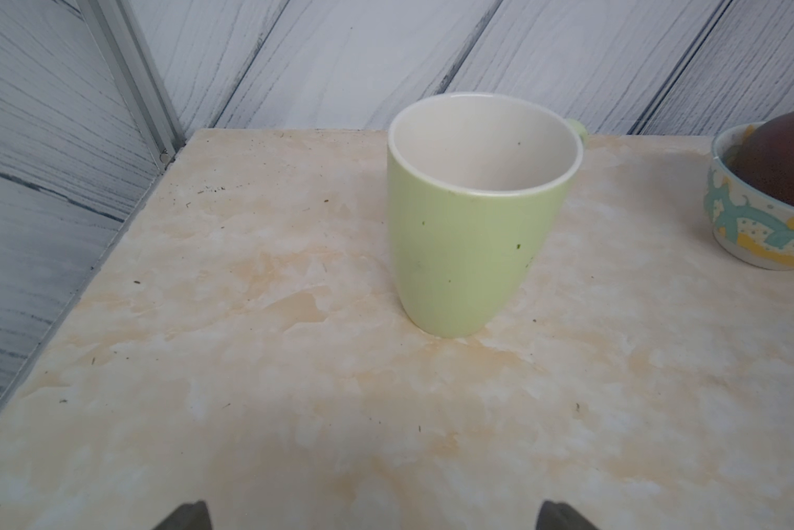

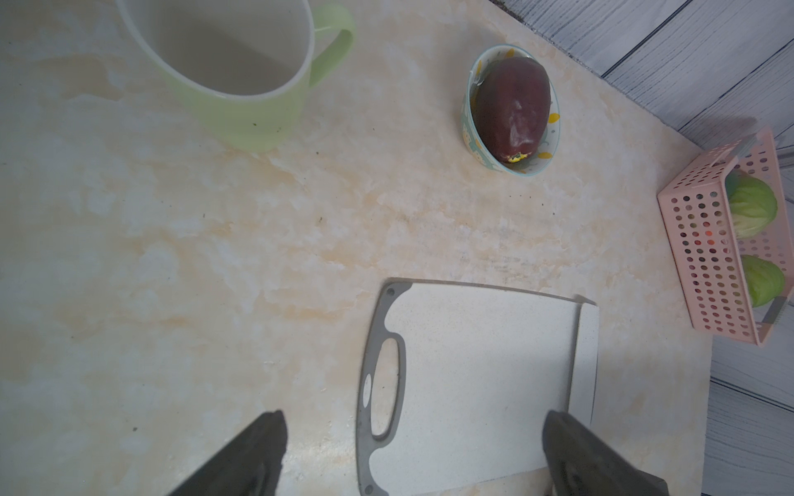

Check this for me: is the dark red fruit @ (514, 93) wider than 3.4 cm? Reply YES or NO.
YES
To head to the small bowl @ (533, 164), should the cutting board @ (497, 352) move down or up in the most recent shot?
Up
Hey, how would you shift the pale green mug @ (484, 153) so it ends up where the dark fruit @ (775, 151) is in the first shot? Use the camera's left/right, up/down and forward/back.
19.1 cm right, 1.5 cm up, 3.2 cm forward
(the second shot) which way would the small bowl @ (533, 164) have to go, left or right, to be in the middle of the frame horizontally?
Left
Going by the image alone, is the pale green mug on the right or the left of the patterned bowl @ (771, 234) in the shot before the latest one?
Left
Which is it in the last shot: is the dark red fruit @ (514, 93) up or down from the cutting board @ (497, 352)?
Up
